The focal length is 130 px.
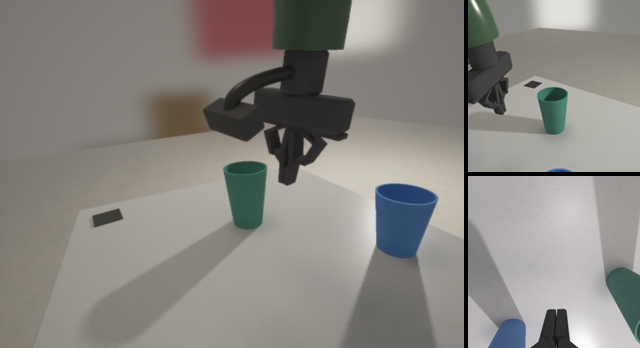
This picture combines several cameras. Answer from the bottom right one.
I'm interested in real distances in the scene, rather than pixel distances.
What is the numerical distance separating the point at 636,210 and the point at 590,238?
0.090m

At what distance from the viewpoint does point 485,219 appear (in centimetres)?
20.4

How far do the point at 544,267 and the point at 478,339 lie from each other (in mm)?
227

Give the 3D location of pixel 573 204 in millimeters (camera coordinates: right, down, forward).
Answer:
(30, -91, 201)

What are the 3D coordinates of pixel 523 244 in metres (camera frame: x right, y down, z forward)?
(-0.051, -0.029, 0.222)

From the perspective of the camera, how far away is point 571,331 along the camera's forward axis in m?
0.310

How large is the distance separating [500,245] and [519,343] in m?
0.173

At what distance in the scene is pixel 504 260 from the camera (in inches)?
9.10

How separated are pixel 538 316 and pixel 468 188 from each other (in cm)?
25.5

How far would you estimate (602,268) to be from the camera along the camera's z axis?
0.248 m

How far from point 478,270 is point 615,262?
25.0 cm

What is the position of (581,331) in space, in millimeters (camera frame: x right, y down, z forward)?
(67, 170, 312)

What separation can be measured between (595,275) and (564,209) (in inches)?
5.42

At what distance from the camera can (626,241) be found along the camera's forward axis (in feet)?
0.751

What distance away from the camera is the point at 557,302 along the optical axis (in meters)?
0.274

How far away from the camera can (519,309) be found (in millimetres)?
274

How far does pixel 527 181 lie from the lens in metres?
0.188

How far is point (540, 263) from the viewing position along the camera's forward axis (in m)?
0.237
